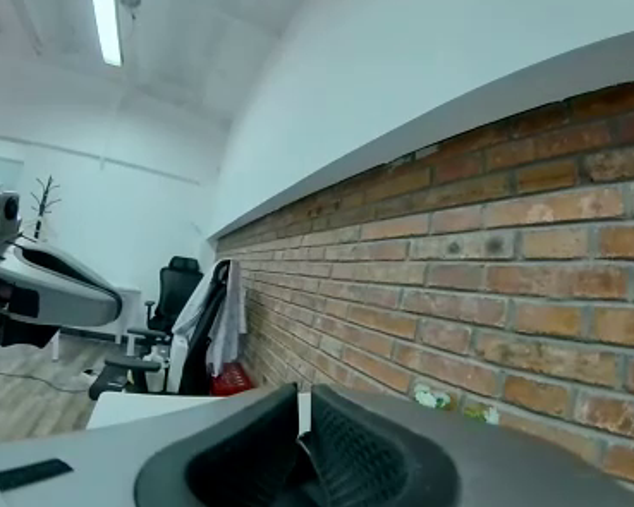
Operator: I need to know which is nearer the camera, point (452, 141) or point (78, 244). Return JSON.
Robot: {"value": "point (452, 141)"}
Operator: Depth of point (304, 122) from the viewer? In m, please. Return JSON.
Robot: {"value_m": 0.95}
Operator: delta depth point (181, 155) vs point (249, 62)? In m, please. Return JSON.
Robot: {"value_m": 0.82}
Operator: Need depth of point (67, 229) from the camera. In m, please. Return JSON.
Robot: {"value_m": 2.37}
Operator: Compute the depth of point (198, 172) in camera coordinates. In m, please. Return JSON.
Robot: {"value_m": 3.32}
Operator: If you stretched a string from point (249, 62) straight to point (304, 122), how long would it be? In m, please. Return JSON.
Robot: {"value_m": 2.21}
